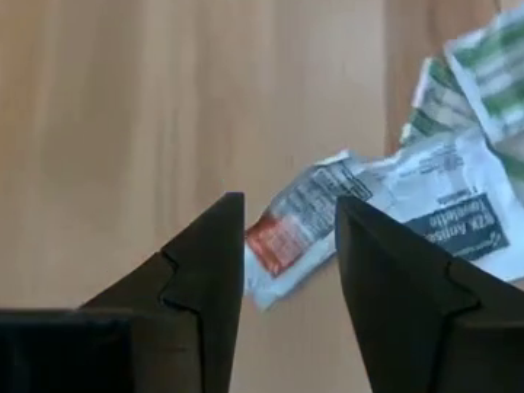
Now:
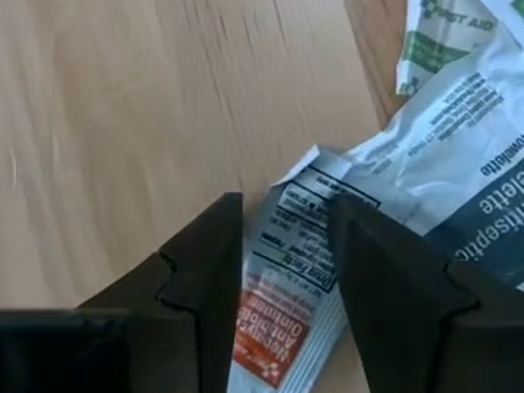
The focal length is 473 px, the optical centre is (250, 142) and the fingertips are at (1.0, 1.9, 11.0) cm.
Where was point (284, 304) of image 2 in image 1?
[295, 235]
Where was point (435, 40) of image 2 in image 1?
[429, 115]
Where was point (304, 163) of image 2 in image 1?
[336, 158]
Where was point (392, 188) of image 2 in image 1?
[384, 190]
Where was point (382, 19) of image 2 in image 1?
[403, 87]
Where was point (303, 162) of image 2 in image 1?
[336, 157]
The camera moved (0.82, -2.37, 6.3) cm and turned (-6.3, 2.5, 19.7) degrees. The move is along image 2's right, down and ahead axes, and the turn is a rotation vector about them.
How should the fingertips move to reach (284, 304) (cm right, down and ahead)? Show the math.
In image 1: (295, 235)
Lens distortion: small
Corrected for the turn = (295, 235) rotated by (6.3, -2.5, -19.7) degrees = (294, 166)
Disparity in y = 166 - 304 = -138 px
Pixels from centre = 166 - 142 = 24 px
Depth = (focal length · move down - pixels from centre · move ahead) / disparity = (473 · (-2.37) - 24 · 6.3) / (-138) = (-1121.01 - 151.2) / (-138) = -1272.21 / (-138) = 9.2 cm
Right of the camera = (x - centre x) · depth / focal length = (284 - 250) · 9.2 / 473 = 0.7 cm
Down from the camera = (y - centre y) · depth / focal length = (304 - 142) · 9.2 / 473 = 3.2 cm
From the fingertips = (right, down, depth) - fingertips = (0.7, 3.2, 9.2) - (1.0, 1.9, 11.0) = (-0.3, 1.3, -1.8) cm
Between the fingers? yes
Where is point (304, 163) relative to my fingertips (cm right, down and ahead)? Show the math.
In image 1: (336, 158)
Lens distortion: small
Corrected for the turn = (336, 158) rotated by (6.3, -2.5, -19.7) degrees = (307, 81)
Disparity in y = 81 - 163 = -82 px
Pixels from centre = 81 - 142 = -61 px
Depth = (focal length · move down - pixels from centre · move ahead) / disparity = (473 · (-2.37) - (-61) · 6.3) / (-82) = (-1121.01 - (-384.3)) / (-82) = -736.71 / (-82) = 9.0 cm
Right of the camera = (x - centre x) · depth / focal length = (304 - 250) · 9.0 / 473 = 1.0 cm
Down from the camera = (y - centre y) · depth / focal length = (163 - 142) · 9.0 / 473 = 0.4 cm
From the fingertips = (right, down, depth) - fingertips = (1.0, 0.4, 9.0) - (1.0, 1.9, 11.0) = (0.0, -1.5, -2.0) cm
Between the fingers? no
